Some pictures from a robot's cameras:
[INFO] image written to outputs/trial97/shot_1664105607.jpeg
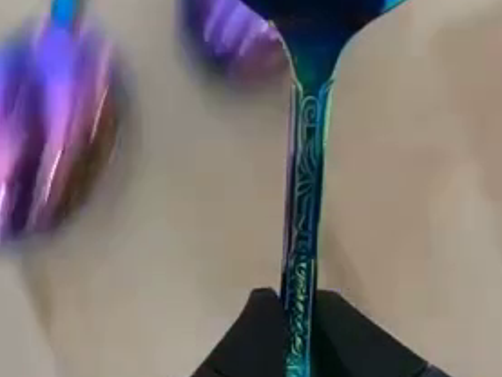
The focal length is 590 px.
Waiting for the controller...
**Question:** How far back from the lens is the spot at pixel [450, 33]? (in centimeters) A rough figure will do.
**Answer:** 18cm

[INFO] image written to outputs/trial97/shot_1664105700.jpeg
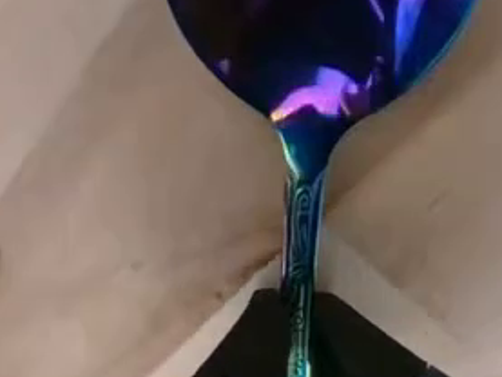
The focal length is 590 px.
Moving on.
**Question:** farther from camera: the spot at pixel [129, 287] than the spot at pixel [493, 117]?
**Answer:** yes

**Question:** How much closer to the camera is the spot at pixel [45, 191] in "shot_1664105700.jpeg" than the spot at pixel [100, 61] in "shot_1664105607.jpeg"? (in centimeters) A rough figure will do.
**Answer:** 7cm

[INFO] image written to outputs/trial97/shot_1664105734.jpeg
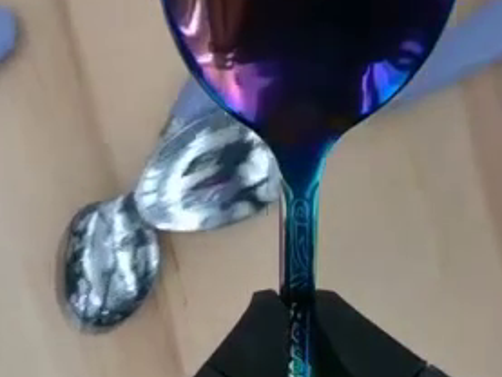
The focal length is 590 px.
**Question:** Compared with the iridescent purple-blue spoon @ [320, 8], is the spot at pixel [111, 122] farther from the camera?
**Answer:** yes

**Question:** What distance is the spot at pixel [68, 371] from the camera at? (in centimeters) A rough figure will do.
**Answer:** 20cm

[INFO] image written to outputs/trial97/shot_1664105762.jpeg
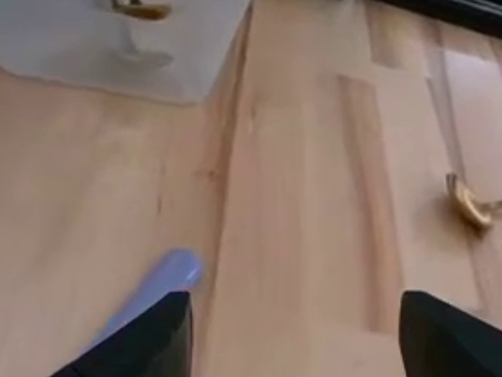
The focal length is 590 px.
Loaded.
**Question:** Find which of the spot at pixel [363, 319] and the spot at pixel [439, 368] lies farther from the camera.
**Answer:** the spot at pixel [363, 319]

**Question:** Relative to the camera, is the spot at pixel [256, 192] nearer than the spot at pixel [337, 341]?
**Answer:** no

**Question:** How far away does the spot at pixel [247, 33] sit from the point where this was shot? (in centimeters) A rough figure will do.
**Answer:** 41cm

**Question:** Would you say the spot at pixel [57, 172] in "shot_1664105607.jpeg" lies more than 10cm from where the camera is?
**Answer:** yes

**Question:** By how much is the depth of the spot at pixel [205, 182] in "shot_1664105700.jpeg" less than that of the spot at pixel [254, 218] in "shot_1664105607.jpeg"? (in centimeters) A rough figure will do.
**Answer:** 7cm

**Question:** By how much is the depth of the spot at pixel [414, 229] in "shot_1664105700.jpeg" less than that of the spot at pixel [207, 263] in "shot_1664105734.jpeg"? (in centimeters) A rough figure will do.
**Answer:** 9cm

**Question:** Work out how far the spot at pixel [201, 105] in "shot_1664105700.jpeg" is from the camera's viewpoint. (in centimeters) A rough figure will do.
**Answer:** 10cm

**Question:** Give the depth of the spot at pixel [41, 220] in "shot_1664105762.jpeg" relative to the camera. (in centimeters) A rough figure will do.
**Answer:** 25cm

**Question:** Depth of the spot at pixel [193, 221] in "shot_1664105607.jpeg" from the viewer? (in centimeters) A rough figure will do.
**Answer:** 18cm

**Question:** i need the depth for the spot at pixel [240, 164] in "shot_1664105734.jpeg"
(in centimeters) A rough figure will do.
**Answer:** 17cm

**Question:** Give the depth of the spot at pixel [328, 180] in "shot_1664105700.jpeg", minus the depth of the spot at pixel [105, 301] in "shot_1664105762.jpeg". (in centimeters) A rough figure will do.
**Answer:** -14cm

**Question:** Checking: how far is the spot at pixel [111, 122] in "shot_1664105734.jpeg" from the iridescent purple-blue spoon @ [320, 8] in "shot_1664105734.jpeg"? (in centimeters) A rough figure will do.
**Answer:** 12cm

